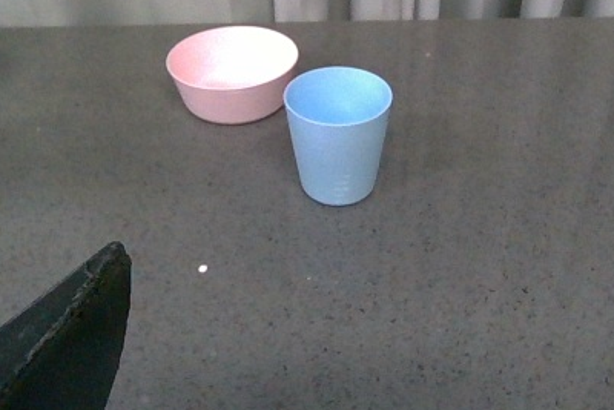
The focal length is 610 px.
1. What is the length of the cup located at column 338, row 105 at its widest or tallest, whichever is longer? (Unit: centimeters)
about 10.4 cm
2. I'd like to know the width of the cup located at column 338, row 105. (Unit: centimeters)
about 6.5 cm
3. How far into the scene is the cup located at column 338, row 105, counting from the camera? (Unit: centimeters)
about 47.3 cm
